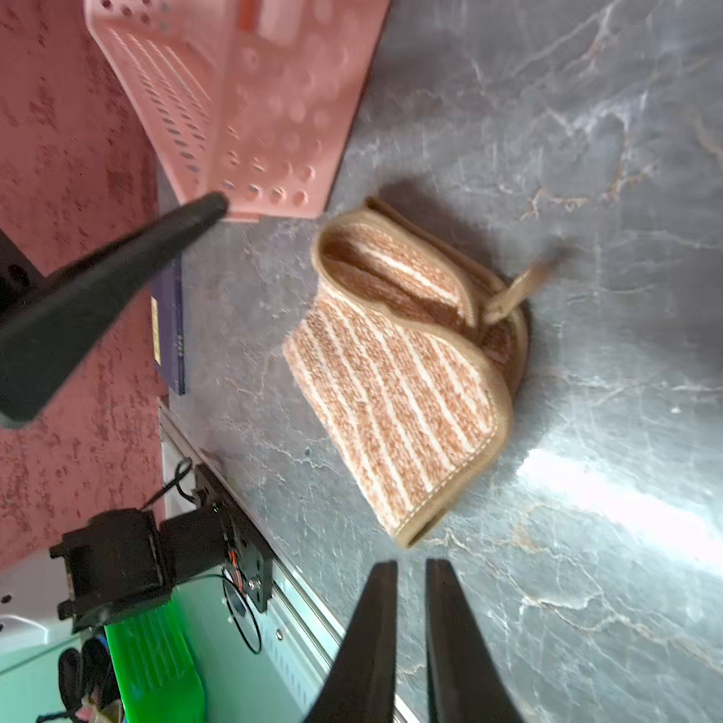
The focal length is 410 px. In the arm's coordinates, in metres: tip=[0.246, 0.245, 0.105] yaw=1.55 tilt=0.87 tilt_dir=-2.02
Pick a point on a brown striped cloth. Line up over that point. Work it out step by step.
Brown striped cloth: pixel (406, 347)
Spot straight below the gripper: (591, 469)
Offset right in the picture ≈ -0.085 m
Offset up in the picture ≈ 0.038 m
Picture right, in the arm's axes = (cos(yaw), sin(yaw)) = (cos(1.55), sin(1.55)) = (0.021, 1.000)
Picture up, in the arm's axes = (-sin(yaw), cos(yaw)) = (-1.000, 0.021)
Move = offset right × picture right + offset up × picture up = -0.085 × (0.021, 1.000) + 0.038 × (-1.000, 0.021) = (-0.040, -0.084) m
Target = tip + move = (0.246, 0.245) + (-0.040, -0.084) = (0.206, 0.161) m
Distance to move = √((-0.040)² + (-0.084)²) = 0.093 m
Lined up to begin with (within 0.02 m)? 0.093 ≥ 0.02, so no
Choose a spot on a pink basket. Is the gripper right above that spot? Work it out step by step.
Pink basket: pixel (241, 76)
Spot straight below the gripper: (591, 469)
Offset right in the picture ≈ -0.141 m
Offset up in the picture ≈ 0.157 m
Picture right, in the arm's axes = (cos(yaw), sin(yaw)) = (cos(1.55), sin(1.55)) = (0.021, 1.000)
Picture up, in the arm's axes = (-sin(yaw), cos(yaw)) = (-1.000, 0.021)
Move = offset right × picture right + offset up × picture up = -0.141 × (0.021, 1.000) + 0.157 × (-1.000, 0.021) = (-0.160, -0.138) m
Target = tip + move = (0.246, 0.245) + (-0.160, -0.138) = (0.086, 0.107) m
Distance to move = √((-0.160)² + (-0.138)²) = 0.211 m
Lined up (within 0.02 m)? 0.211 ≥ 0.02, so no
